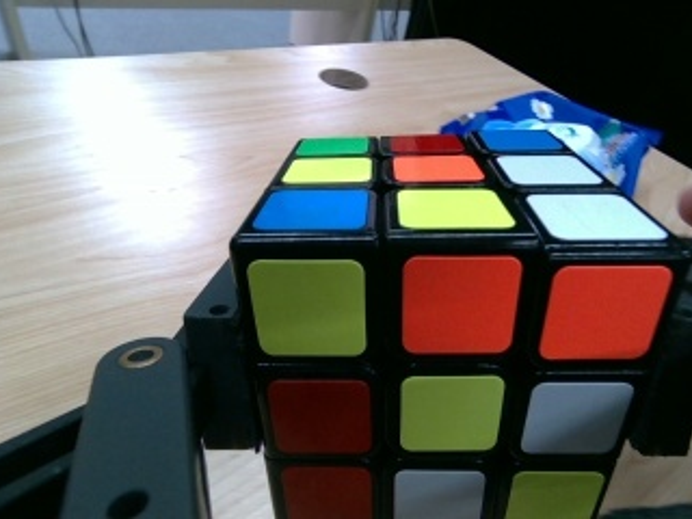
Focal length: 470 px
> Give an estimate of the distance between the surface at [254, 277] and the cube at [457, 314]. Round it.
1 inch
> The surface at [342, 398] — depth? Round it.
3 inches
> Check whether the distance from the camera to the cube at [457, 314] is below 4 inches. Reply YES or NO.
YES
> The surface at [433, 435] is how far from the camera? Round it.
3 inches
